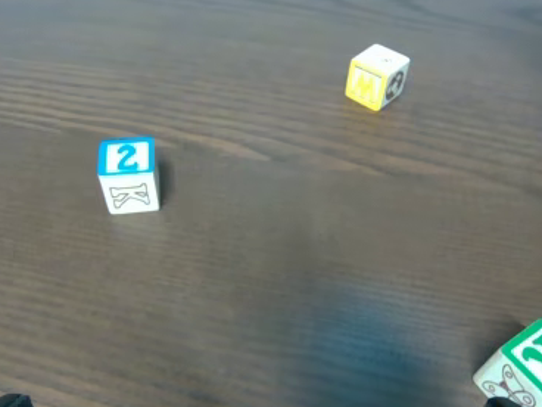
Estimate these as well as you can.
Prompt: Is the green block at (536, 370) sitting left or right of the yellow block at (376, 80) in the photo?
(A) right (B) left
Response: A

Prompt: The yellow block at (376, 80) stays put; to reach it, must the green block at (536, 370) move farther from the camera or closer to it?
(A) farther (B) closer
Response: A

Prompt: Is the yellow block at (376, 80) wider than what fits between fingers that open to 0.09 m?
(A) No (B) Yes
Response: A

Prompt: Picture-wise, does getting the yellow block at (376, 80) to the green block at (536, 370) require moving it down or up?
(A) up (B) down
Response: B

